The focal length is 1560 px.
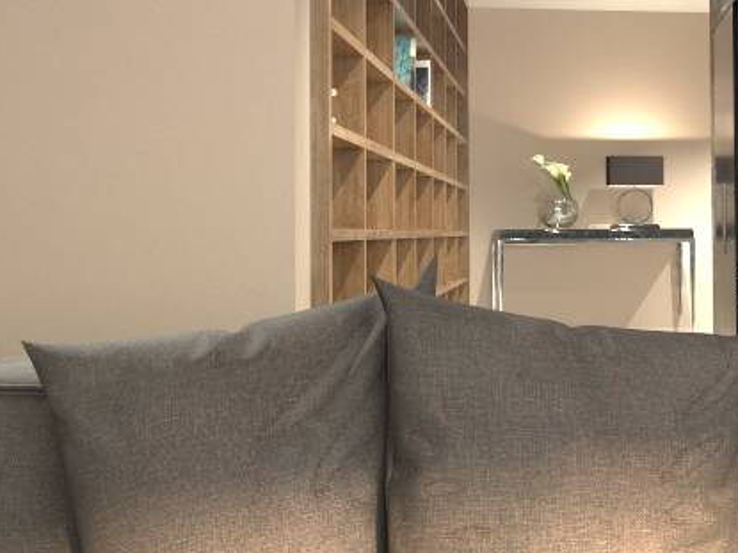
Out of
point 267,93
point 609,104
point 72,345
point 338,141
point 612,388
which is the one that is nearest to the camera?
point 612,388

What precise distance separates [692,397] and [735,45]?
6340 mm

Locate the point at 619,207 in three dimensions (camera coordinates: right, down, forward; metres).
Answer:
(1.80, -0.50, 11.23)

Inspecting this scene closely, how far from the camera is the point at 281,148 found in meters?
4.33

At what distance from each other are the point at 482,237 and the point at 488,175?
457 mm

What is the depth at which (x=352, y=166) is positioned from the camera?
5.55 meters

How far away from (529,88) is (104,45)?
736 centimetres

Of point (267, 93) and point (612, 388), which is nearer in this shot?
point (612, 388)

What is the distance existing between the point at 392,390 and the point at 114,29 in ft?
9.36

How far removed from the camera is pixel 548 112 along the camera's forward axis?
1147 cm

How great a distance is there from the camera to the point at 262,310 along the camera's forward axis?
4.35m

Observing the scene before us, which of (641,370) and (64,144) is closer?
(641,370)

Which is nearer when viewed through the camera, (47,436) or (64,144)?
(47,436)

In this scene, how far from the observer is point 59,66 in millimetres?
4406

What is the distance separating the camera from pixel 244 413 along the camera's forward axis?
5.84ft

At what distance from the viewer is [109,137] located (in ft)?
14.4

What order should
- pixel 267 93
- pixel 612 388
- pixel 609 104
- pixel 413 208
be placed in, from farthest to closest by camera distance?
pixel 609 104, pixel 413 208, pixel 267 93, pixel 612 388

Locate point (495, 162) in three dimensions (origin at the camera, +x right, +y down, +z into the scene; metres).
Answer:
(0.91, -0.83, 11.47)

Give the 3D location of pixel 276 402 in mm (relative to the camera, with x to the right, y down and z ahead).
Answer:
(-98, 137, 1782)

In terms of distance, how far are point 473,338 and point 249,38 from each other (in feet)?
9.00

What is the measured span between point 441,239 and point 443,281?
25 centimetres

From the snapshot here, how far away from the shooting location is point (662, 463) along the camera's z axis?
170cm

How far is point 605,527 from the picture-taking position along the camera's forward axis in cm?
165
